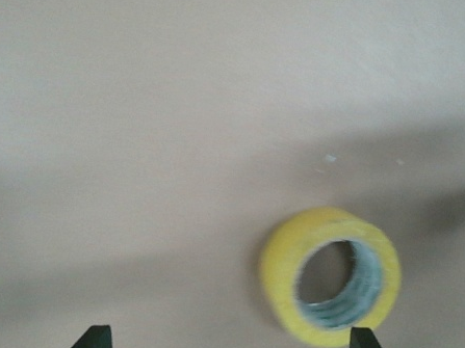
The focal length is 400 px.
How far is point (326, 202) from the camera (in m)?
0.360
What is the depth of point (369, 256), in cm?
33.0
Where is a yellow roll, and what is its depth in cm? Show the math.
Pixel: (364, 302)
Edge pixels: (273, 308), (388, 240)
Apparent size = √((388 - 273)² + (308 - 240)²) = 134 px
Actual size ≈ 10.8 cm
Distance from the camera = focal length × actual size / apparent size = 400 × 10.8 / 134 = 32.2 cm
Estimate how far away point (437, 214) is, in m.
0.384
